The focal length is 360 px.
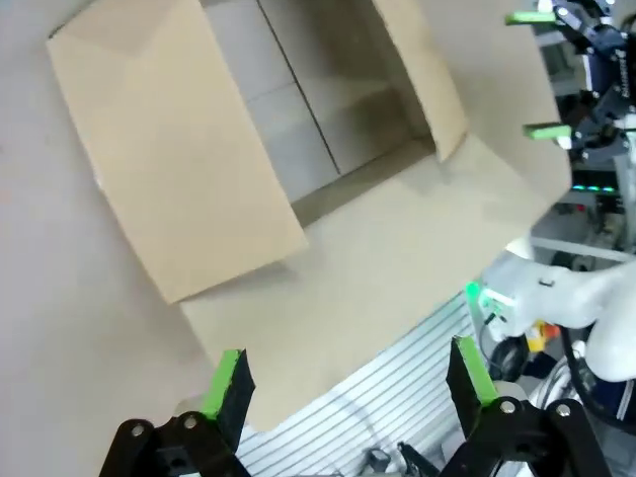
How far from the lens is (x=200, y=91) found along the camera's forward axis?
22.8 cm

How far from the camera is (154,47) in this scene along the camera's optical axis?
21.6 cm

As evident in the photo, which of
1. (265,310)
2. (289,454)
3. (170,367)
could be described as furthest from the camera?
(289,454)

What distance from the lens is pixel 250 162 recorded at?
0.804ft

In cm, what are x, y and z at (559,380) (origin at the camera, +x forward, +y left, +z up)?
(79.4, -66.0, -38.2)

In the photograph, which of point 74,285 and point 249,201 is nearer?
point 249,201

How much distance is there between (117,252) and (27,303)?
0.12m

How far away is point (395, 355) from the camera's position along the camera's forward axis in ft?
2.28

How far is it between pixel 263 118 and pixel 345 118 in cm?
10.5

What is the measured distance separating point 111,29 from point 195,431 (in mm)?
268

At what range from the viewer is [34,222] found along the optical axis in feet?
0.98

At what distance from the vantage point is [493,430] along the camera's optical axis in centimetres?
8.3

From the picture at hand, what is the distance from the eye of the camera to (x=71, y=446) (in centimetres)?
32.7

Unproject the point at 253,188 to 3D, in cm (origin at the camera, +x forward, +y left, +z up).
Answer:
(25.1, 4.5, 3.5)

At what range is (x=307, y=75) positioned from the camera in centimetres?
40.9

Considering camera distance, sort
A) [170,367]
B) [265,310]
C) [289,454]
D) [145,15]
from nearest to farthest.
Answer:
[145,15] < [265,310] < [170,367] < [289,454]

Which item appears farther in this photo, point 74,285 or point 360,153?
point 360,153

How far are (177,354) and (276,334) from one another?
0.511 ft

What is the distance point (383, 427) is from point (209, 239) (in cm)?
62.7

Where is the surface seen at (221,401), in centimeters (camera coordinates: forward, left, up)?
(10.8, 3.2, -5.2)

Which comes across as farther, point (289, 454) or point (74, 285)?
point (289, 454)

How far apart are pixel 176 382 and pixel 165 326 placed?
0.234ft

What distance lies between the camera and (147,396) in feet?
1.21
